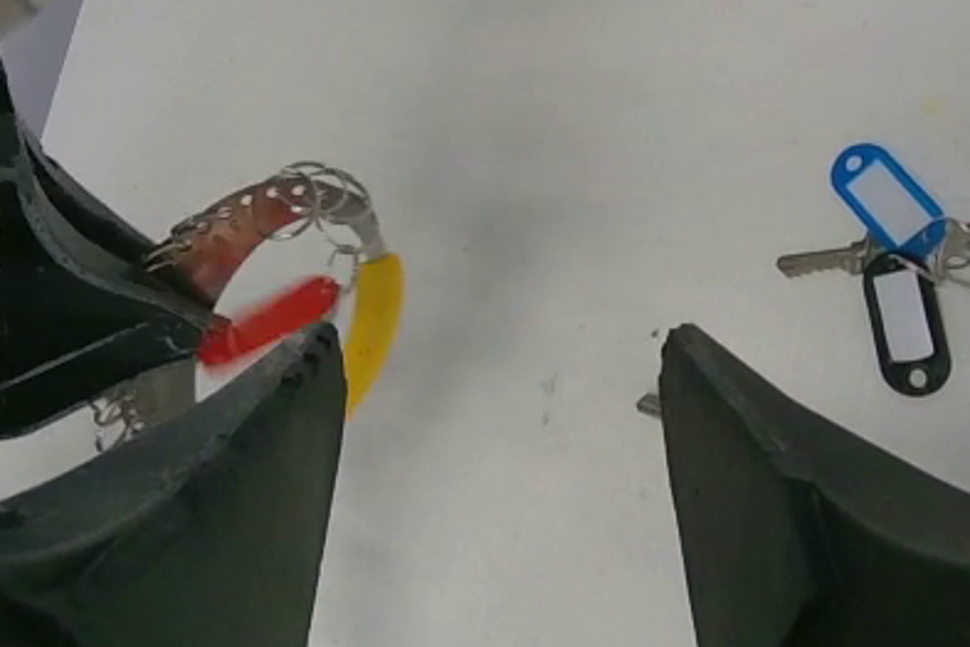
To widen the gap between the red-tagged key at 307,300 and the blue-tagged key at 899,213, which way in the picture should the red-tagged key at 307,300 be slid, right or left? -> left
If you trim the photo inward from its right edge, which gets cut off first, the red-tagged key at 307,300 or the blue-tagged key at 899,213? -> the blue-tagged key
